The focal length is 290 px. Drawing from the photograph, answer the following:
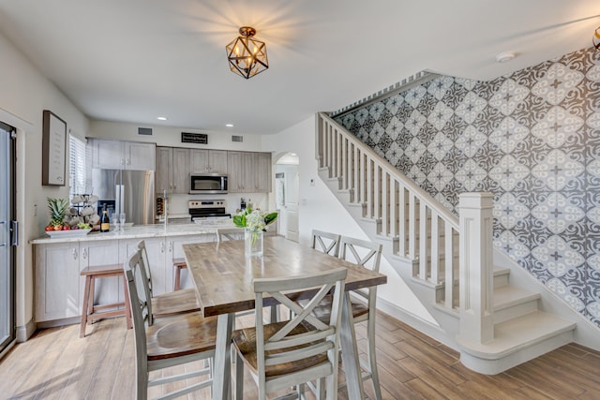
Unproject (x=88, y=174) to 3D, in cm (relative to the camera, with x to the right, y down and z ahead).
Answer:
(-344, -41, 478)

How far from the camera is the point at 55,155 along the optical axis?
3.33m

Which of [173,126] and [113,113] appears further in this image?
[173,126]

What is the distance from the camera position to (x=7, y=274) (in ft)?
8.62

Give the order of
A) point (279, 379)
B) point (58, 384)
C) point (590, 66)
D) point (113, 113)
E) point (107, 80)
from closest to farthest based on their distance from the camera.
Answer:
point (279, 379), point (58, 384), point (590, 66), point (107, 80), point (113, 113)

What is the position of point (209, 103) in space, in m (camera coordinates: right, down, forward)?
(-1.26, -1.34, 4.08)

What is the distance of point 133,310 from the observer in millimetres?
1445

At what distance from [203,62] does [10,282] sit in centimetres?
267

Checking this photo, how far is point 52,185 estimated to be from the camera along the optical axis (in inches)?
127

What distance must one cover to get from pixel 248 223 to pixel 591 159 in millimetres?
2984

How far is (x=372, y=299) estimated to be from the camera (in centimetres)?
193

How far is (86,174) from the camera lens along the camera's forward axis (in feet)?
15.6

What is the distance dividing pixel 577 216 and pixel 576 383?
137 centimetres

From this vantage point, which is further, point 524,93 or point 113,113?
point 113,113

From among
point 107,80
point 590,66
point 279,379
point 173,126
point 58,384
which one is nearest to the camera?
point 279,379

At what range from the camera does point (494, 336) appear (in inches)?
96.0

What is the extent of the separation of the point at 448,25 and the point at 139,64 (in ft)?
8.90

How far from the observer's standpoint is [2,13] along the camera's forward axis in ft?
6.66

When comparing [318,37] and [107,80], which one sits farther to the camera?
[107,80]

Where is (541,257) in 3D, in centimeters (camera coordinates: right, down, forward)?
(237, 56, 289)

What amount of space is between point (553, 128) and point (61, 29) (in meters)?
4.30

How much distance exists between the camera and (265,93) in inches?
144

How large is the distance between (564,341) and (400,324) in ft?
4.59
